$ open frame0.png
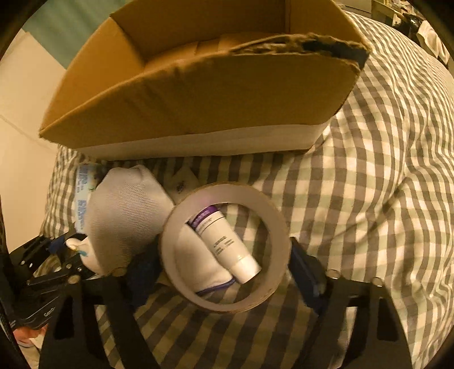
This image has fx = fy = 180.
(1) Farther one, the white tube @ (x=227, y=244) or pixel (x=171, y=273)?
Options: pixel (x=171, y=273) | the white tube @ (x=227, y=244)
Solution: the white tube @ (x=227, y=244)
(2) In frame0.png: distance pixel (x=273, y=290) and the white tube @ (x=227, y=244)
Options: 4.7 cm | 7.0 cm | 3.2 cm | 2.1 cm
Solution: 4.7 cm
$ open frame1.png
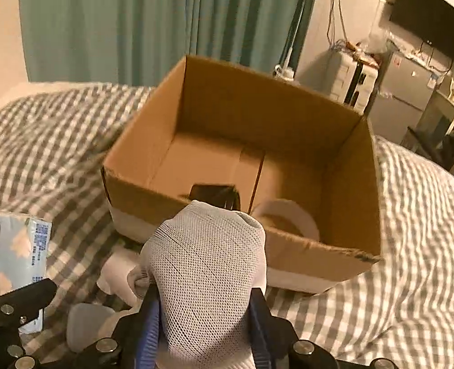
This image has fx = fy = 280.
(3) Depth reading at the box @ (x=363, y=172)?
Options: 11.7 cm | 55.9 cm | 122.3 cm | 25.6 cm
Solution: 25.6 cm
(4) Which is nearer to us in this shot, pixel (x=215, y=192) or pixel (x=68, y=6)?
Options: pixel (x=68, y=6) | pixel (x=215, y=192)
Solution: pixel (x=215, y=192)
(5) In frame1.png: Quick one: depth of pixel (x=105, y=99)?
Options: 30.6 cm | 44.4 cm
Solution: 44.4 cm
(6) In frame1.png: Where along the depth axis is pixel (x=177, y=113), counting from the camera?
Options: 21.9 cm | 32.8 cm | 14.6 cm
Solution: 32.8 cm
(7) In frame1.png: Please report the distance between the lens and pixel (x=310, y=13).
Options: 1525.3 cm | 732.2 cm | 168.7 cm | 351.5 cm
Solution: 168.7 cm
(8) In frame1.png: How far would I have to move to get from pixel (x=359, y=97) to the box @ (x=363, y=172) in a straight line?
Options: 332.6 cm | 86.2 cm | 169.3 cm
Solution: 169.3 cm
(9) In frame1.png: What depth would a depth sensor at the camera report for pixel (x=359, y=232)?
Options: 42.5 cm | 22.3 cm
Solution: 22.3 cm
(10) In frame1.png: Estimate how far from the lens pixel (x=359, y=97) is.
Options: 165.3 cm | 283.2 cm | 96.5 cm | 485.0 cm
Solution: 165.3 cm
